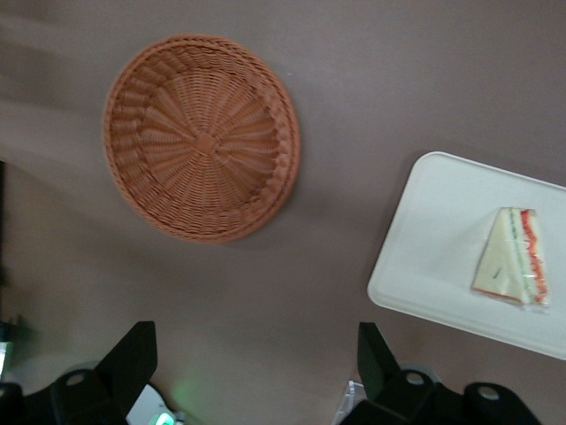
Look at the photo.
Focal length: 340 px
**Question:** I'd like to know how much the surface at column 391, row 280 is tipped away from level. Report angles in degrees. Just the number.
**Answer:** 1

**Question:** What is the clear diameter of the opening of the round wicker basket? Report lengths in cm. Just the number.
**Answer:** 28

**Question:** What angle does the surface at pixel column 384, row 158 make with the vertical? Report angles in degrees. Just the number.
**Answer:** 90

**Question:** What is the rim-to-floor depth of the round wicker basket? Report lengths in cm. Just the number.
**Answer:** 5

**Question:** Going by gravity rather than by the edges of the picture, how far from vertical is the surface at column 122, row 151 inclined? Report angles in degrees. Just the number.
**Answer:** 36

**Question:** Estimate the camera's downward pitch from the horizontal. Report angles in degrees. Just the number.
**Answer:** 74

